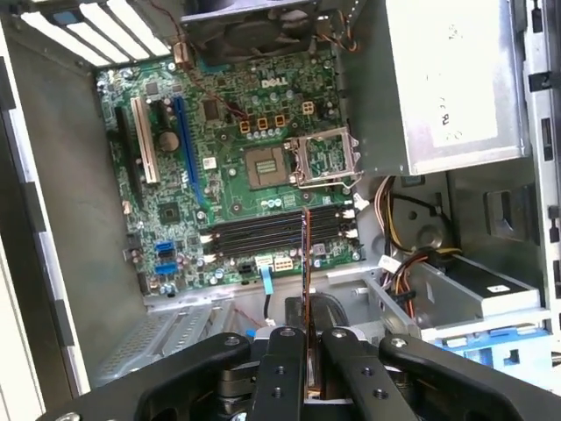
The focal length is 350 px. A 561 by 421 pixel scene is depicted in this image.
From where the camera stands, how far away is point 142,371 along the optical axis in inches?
3.59

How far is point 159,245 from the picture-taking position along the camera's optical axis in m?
0.365

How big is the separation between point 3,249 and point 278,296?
0.853ft

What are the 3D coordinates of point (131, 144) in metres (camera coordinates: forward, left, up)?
(0.353, 0.153, 0.072)

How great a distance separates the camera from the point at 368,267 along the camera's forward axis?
0.386 meters

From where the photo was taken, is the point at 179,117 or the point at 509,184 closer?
the point at 509,184

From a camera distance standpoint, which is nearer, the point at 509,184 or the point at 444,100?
the point at 444,100

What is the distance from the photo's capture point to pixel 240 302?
395 mm

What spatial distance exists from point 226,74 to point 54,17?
0.158 meters

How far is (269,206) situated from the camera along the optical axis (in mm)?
366

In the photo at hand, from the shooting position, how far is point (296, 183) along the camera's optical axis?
14.30 inches

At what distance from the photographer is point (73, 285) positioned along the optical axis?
0.872 ft

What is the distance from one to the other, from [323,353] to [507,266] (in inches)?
9.23

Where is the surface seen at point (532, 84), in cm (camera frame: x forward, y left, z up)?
(21.3, -15.6, 8.1)

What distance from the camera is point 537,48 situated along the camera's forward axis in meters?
0.209

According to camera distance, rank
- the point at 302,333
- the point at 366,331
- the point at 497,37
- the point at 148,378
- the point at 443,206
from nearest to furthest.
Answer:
1. the point at 148,378
2. the point at 302,333
3. the point at 497,37
4. the point at 366,331
5. the point at 443,206

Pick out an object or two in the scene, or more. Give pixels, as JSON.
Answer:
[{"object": "ram", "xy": [307, 264]}]

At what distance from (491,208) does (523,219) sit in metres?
0.022
